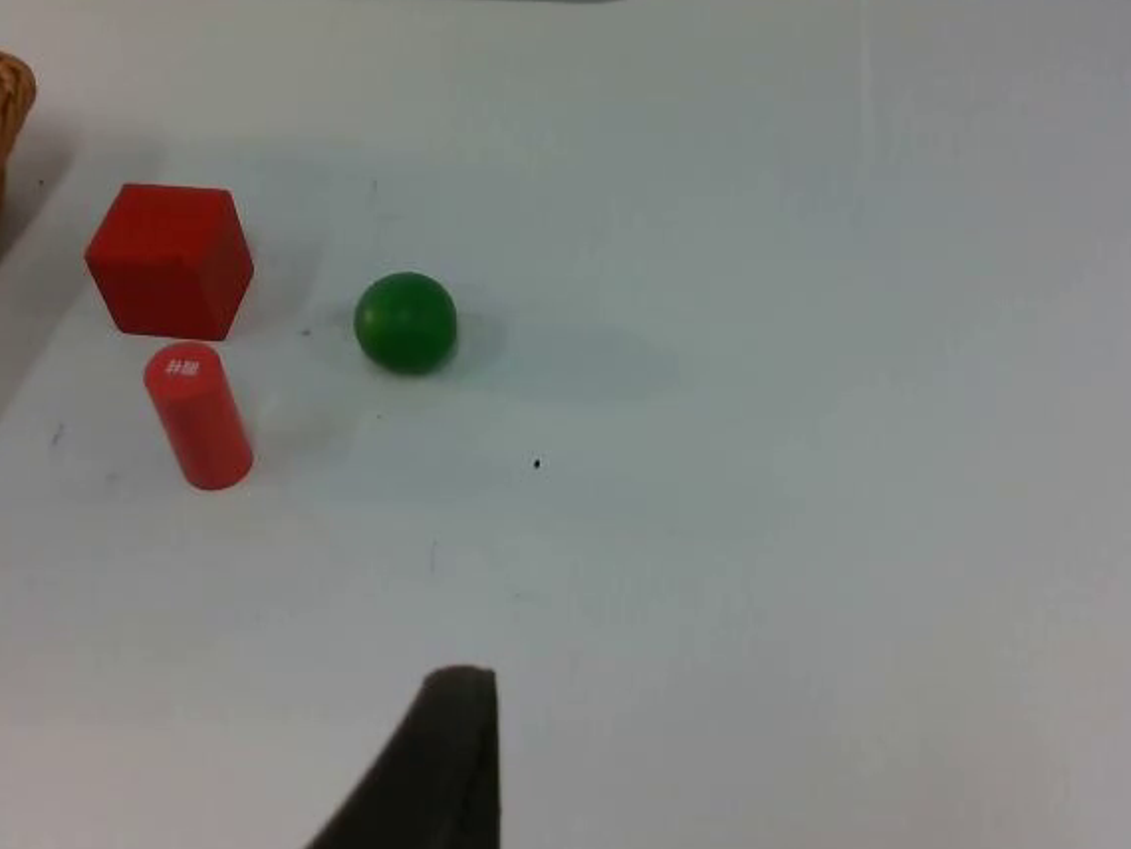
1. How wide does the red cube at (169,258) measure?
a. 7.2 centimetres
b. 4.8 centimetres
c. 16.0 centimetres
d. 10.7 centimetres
a. 7.2 centimetres
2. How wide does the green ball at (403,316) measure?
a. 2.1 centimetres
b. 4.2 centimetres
b. 4.2 centimetres
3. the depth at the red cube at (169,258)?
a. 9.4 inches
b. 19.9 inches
b. 19.9 inches
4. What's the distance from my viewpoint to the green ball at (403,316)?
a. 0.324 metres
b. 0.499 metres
b. 0.499 metres
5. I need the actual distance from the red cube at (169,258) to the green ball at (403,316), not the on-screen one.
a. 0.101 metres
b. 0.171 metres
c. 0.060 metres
a. 0.101 metres
